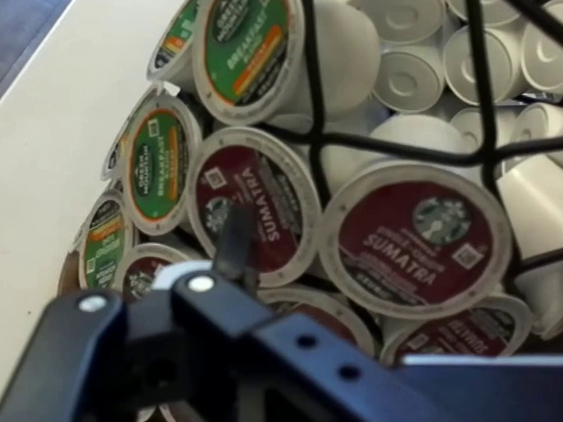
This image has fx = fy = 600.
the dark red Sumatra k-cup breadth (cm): 5
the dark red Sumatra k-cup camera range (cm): 16
